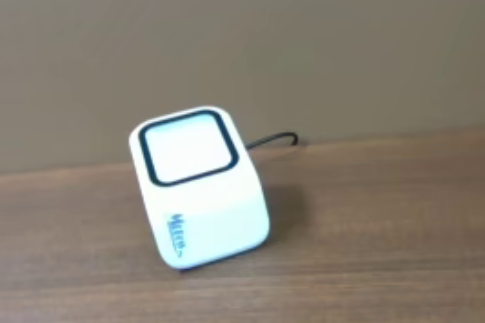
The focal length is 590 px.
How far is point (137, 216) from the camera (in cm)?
55.2
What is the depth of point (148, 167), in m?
0.477
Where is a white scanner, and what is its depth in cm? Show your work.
Position in the image: (198, 180)
Opposite edges: (143, 201), (253, 170)
Size in the image = sqrt((253 - 143)^2 + (201 - 170)^2) = 114 px
Actual size: about 8.8 cm
Distance = focal length * actual size / size in the image = 590 * 8.8 / 114 = 45.5 cm
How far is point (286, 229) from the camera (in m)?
0.491
